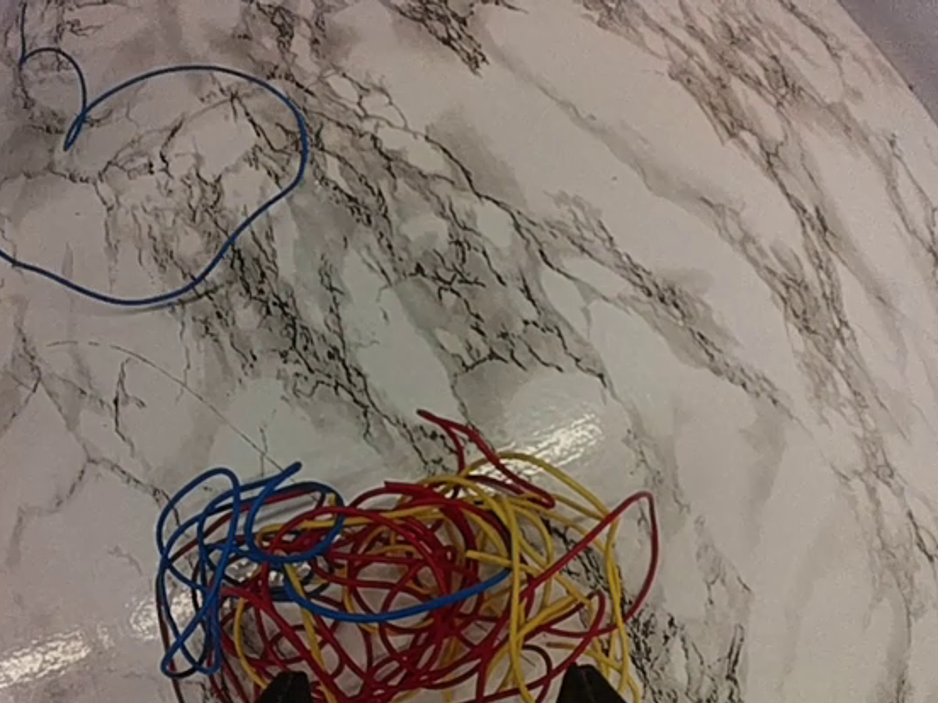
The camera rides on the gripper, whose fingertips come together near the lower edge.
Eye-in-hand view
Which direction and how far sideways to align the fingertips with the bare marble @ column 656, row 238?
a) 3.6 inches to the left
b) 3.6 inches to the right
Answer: b)
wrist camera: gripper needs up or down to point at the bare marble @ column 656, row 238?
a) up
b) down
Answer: a)
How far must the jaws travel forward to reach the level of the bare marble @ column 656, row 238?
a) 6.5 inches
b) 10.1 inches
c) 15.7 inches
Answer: a)
